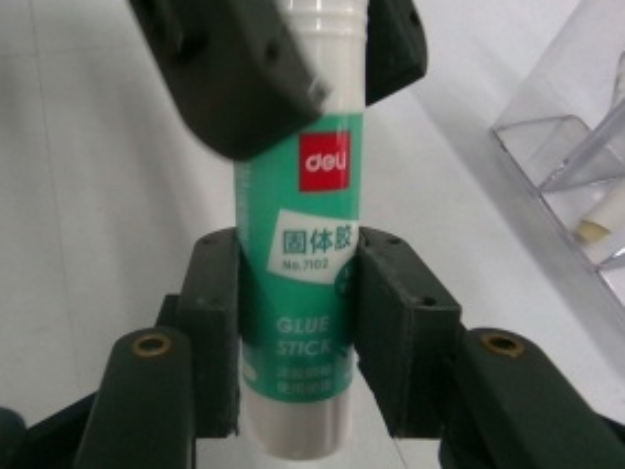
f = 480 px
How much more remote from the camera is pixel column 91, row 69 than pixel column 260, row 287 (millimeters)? 137 mm
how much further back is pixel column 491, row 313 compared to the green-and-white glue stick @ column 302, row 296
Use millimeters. 111 mm
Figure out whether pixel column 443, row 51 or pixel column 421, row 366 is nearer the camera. pixel column 421, row 366
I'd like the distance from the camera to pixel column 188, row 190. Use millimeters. 191 mm
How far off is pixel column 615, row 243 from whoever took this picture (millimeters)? 201 mm
